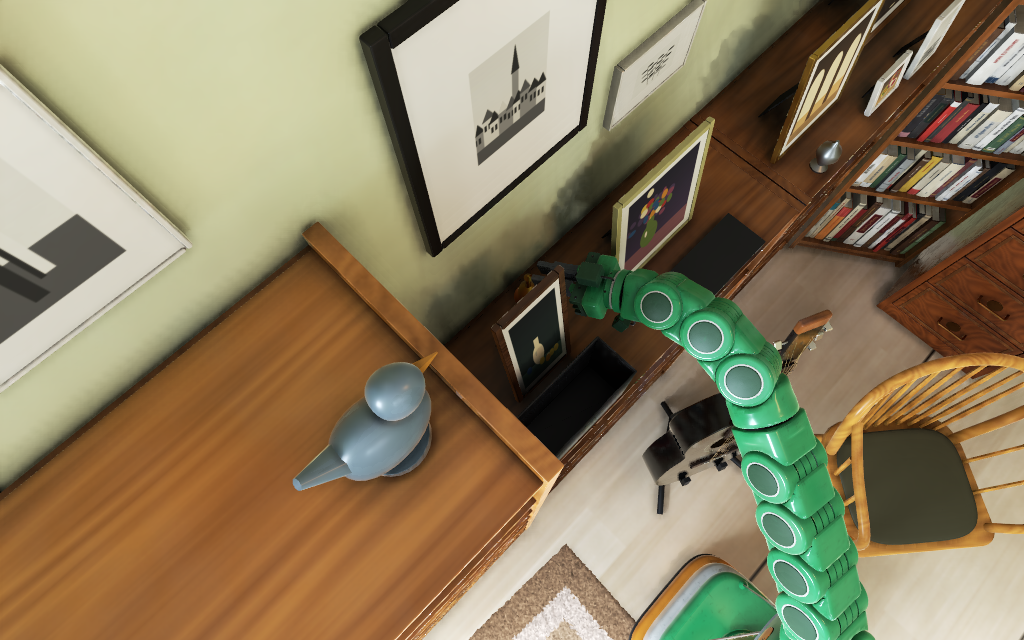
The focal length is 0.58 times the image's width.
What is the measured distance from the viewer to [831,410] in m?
2.319

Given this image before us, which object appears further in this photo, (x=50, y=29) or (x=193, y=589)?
(x=193, y=589)

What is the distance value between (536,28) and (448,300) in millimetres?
476

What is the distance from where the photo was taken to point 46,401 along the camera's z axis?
48.4cm

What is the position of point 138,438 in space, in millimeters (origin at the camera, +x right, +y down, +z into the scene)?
(-326, 103, 526)

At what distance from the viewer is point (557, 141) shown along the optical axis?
832 mm

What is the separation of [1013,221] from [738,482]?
1.192 meters

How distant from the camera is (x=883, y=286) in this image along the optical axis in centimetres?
249.7

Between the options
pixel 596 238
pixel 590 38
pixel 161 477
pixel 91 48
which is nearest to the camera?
pixel 91 48

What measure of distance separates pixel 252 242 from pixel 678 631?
5.771 ft

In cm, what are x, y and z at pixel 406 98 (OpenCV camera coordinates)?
(-9.3, -19.5, 53.1)

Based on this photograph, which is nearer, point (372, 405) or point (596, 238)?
point (372, 405)

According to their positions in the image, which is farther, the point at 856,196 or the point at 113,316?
the point at 856,196

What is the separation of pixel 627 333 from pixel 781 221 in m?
0.396

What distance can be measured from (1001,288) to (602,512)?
1527mm

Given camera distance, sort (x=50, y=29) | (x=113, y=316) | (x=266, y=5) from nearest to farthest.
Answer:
(x=50, y=29) → (x=266, y=5) → (x=113, y=316)

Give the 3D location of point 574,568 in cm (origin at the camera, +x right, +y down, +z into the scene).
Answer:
(22.1, 87.9, 213.0)

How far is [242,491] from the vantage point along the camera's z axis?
50.9cm

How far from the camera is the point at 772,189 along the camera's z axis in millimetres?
1217

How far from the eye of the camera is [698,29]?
3.186ft

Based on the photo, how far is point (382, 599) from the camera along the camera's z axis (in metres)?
0.479

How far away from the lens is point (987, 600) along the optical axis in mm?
2083

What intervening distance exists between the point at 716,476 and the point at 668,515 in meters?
0.235
